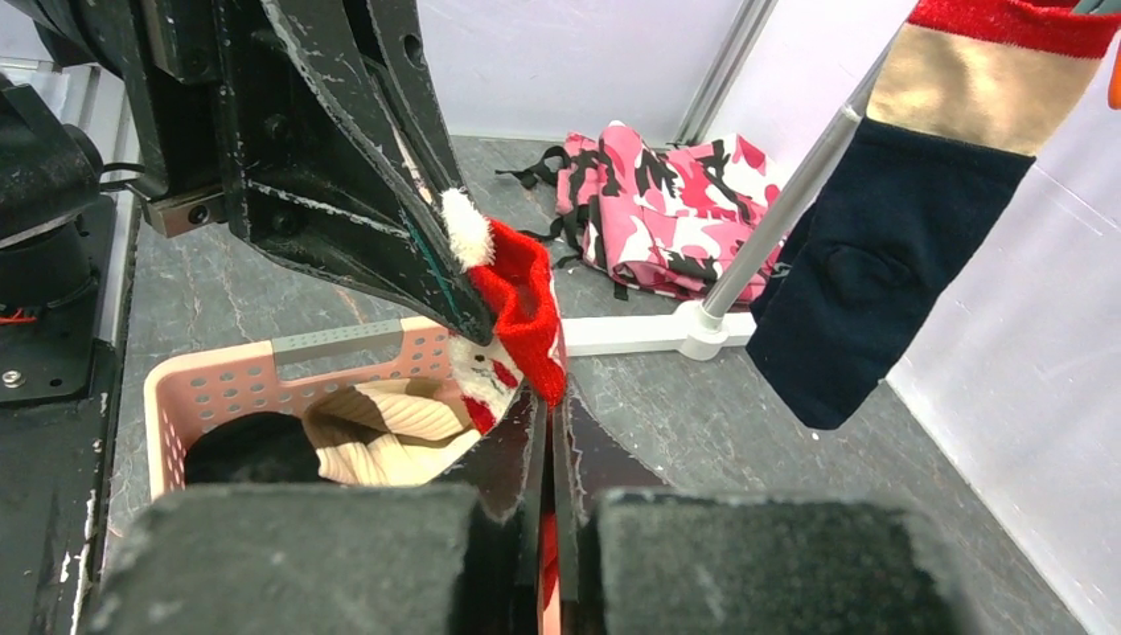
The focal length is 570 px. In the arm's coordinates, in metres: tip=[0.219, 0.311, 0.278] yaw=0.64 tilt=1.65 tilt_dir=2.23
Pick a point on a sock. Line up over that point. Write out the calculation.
Sock: at (994, 60)
Spot straight below the gripper: below the picture
Offset right in the picture ≈ 0.166 m
Offset up in the picture ≈ 0.147 m
Picture right, in the arm's axes = (cos(yaw), sin(yaw)) = (cos(0.64), sin(0.64)) = (0.802, 0.597)
Picture up, in the arm's axes = (-sin(yaw), cos(yaw)) = (-0.597, 0.802)
Move = offset right · picture right + offset up · picture up = 0.166 · (0.802, 0.597) + 0.147 · (-0.597, 0.802) = (0.045, 0.217) m
Goal = tip + move = (0.219, 0.311) + (0.045, 0.217) = (0.264, 0.528) m
Length of the move = √(0.045² + 0.217²) = 0.222 m
Lined up to begin with (within 0.02 m)? 0.222 ≥ 0.02, so no
